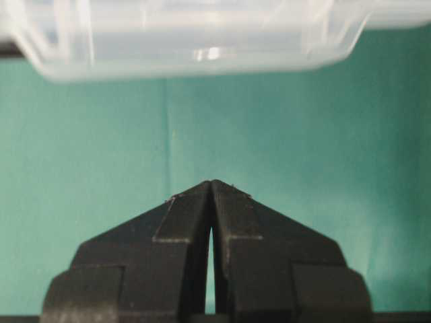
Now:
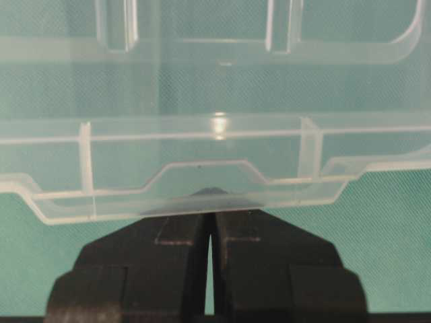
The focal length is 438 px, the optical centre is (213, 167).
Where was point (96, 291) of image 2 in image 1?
on the gripper
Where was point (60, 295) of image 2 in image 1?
on the gripper
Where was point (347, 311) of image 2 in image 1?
on the gripper
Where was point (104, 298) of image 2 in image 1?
on the gripper
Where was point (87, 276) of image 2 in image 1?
on the gripper
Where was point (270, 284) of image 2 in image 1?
on the gripper
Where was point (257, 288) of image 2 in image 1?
on the gripper
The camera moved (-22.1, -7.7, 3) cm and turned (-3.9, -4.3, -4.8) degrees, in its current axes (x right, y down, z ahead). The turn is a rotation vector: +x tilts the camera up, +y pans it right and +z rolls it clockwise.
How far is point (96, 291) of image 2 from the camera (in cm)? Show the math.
In image 1: it moves with the camera, so can't triangulate
Depth ≈ 7.2 cm
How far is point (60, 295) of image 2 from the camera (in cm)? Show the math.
In image 1: it moves with the camera, so can't triangulate
Depth ≈ 7.1 cm
